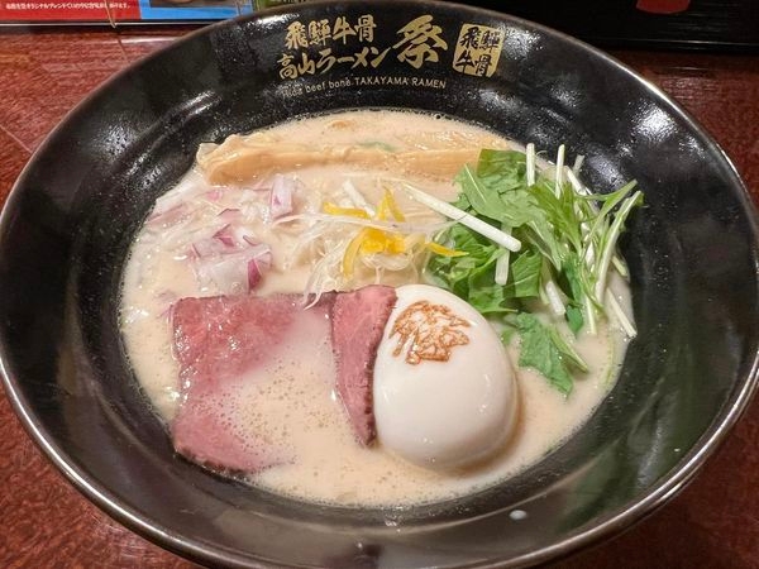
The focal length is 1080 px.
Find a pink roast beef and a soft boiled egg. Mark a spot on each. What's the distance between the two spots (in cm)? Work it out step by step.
Pink roast beef: pixel (254, 347), depth ≈ 33.0 cm
Soft boiled egg: pixel (442, 382), depth ≈ 30.3 cm
Gap in the image plane ≈ 5.6 cm
Depth gap = 33.0 - 30.3 = 2.7 cm
Straight-line distance = √(gap in the image plane² + depth gap²) = √(5.6² + 2.7²) = 6.2 cm
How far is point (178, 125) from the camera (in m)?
0.380
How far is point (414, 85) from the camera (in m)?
0.409
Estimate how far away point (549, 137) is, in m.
0.392
